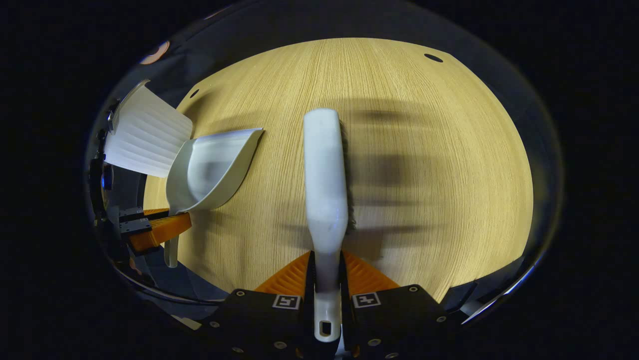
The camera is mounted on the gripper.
1. Quick one: depth of the small broom at <325, 180>? Tell me briefly.
About 11.7 cm.
2. Which of point <217, 247> and point <409, 296> is at the greater distance from the camera? Answer in a sentence.
I'd go with point <217, 247>.
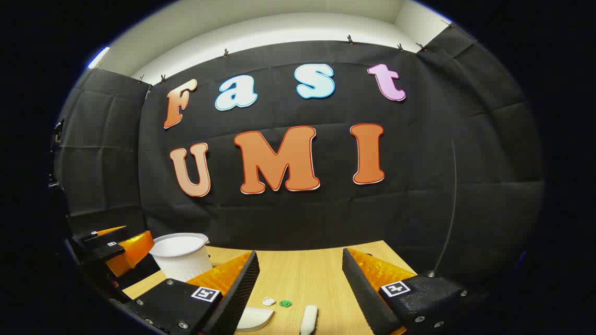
3. Quick one: depth of point <390, 141>? Tell me briefly.
About 78.7 cm.
4. Which of point <351, 115> and the white scrap at <269, 301> is at the greater distance from the camera? Answer in a sentence.
I'd go with point <351, 115>.
